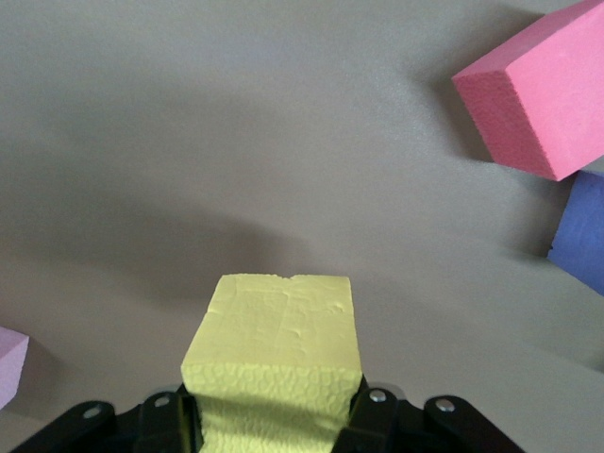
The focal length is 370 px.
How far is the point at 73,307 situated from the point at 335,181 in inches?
7.95

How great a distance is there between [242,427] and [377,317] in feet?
0.521

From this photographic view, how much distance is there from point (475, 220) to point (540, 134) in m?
0.081

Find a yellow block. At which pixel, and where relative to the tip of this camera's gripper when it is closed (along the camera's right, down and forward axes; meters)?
[278, 348], offset (0.003, -0.021, -0.046)

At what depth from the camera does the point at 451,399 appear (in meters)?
0.108

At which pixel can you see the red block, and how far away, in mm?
[537,93], 159 mm

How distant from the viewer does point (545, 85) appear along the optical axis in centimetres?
15.8

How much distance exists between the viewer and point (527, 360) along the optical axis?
0.272 meters

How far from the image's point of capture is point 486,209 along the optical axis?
23.5 cm

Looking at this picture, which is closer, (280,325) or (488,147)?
(280,325)

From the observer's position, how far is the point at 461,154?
0.223 meters

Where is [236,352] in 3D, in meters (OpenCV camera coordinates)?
(-0.022, 0.040, 0.116)

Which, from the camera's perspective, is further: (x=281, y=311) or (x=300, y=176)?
(x=300, y=176)

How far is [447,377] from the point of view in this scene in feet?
0.905

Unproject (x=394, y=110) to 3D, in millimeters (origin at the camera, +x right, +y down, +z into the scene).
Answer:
(53, -69, 214)

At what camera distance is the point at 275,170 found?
0.225 metres

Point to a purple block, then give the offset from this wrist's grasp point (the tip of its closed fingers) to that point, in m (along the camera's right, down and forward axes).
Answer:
(582, 231), offset (0.179, -0.058, 0.054)

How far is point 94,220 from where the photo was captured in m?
0.234

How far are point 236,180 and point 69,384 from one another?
208mm

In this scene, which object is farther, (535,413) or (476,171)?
(535,413)
